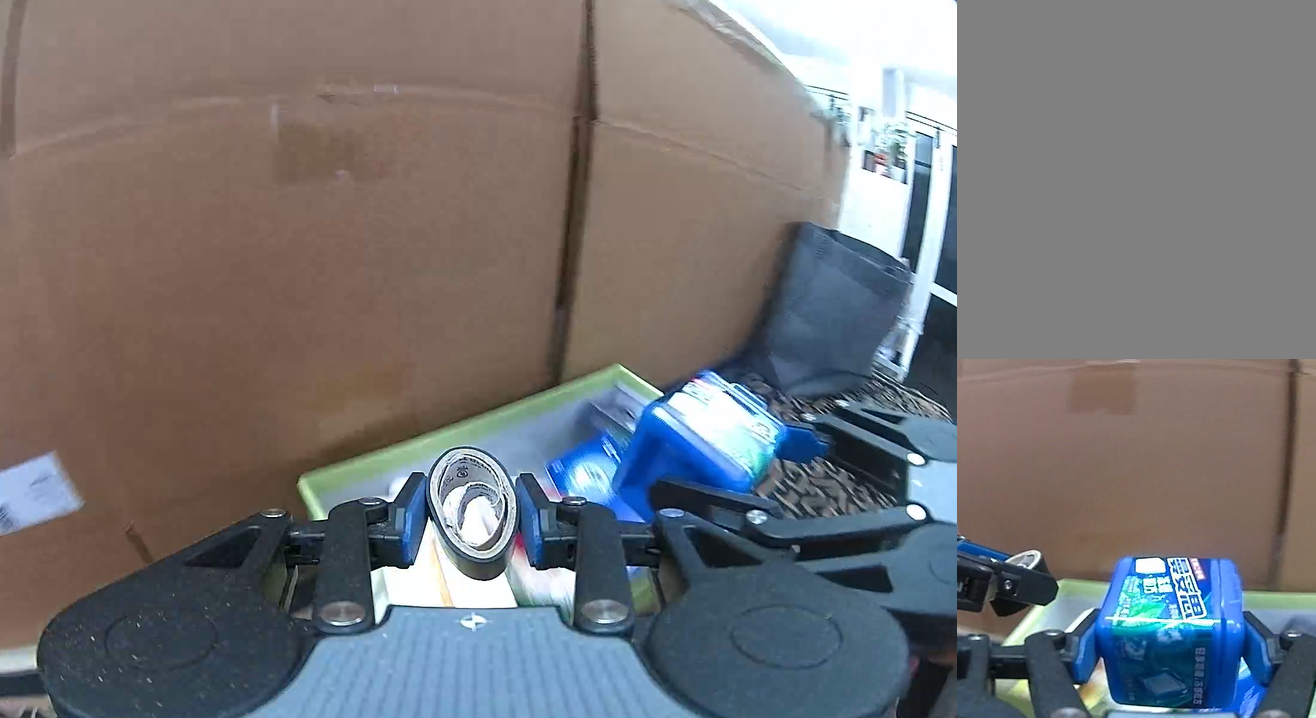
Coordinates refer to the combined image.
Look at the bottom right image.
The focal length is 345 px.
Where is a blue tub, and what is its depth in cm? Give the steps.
Position in the image: (1169, 631)
Opposite edges: (1096, 629), (1243, 635)
Span in pixels = sqrt((1243 - 1096)**2 + (635 - 629)**2) = 147 px
Physical span ~ 4.5 cm
Depth = focal length * physical span / span in pixels = 345 * 4.5 / 147 = 10.6 cm
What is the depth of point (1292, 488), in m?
0.309
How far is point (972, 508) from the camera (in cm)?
34.0
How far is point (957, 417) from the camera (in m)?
0.308
